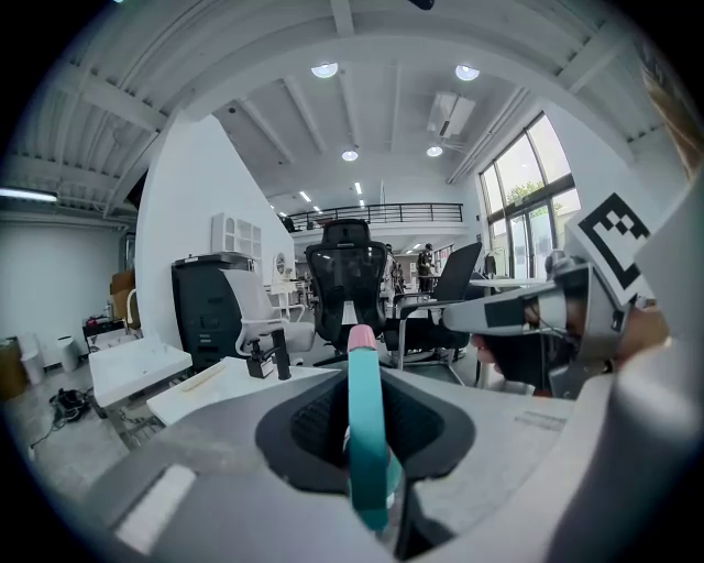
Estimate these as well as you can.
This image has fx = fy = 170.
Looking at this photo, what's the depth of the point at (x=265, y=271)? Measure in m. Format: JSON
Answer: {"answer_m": 3.2}
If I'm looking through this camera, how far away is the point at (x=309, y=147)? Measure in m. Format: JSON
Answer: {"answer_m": 4.8}
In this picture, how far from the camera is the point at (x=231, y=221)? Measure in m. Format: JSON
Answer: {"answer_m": 2.2}
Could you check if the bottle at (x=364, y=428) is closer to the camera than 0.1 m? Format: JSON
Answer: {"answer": true}
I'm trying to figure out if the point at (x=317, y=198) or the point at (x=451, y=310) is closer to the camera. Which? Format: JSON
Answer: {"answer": "point at (x=451, y=310)"}
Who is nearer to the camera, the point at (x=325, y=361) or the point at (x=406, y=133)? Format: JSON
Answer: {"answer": "point at (x=325, y=361)"}
